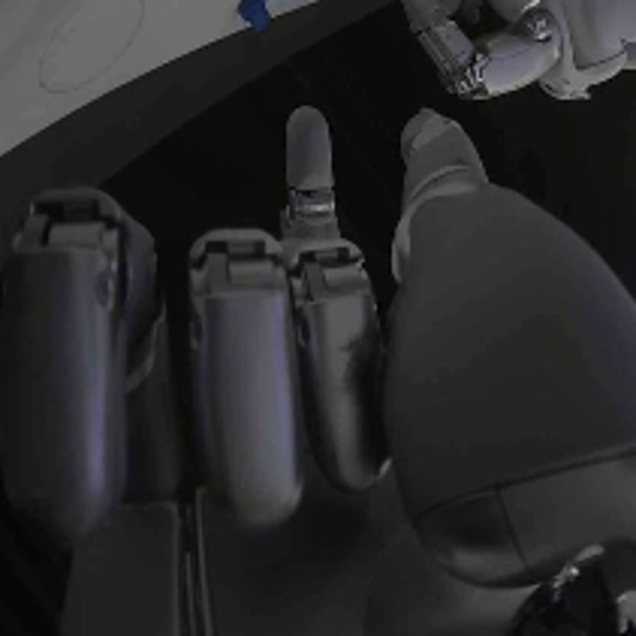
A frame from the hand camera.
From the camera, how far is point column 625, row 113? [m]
approximately 0.857 meters
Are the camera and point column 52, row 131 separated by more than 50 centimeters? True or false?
false
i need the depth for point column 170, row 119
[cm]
approximately 37.6 centimeters
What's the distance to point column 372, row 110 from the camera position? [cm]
approximately 82.6 centimeters
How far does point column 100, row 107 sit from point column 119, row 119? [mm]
approximately 39 millimeters
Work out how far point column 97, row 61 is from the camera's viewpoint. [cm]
approximately 19.3 centimeters
